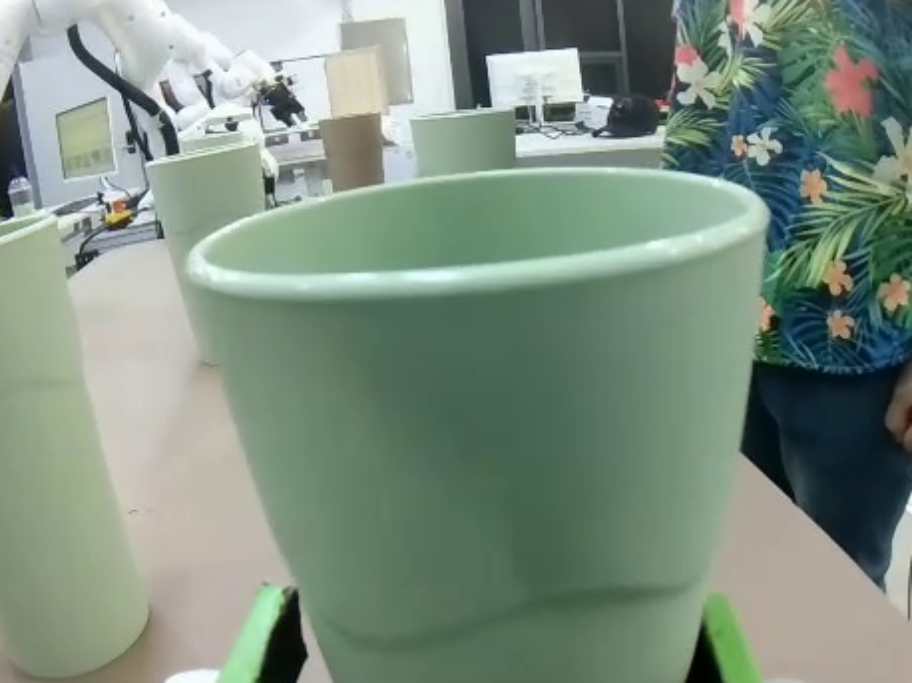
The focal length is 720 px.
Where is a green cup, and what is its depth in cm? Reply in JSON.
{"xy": [458, 142], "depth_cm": 54.1}
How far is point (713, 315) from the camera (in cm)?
6.8
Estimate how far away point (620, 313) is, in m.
0.062
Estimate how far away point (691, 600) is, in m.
0.089
